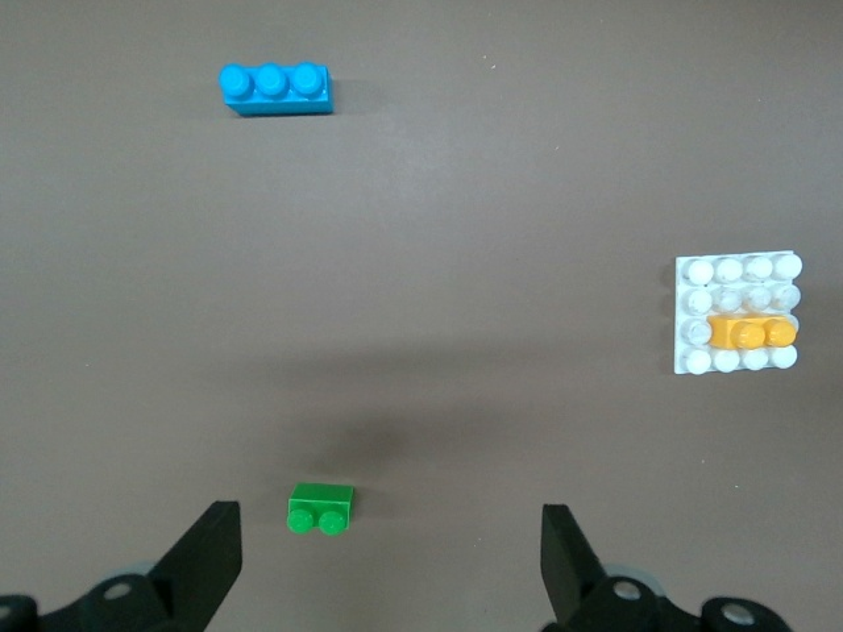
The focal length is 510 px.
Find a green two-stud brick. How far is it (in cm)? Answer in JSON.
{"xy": [319, 507], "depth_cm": 52.1}
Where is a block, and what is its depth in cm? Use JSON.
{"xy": [754, 332], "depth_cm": 49.7}
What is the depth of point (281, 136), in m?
0.502
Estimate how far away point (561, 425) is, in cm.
56.1
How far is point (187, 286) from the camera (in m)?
0.520
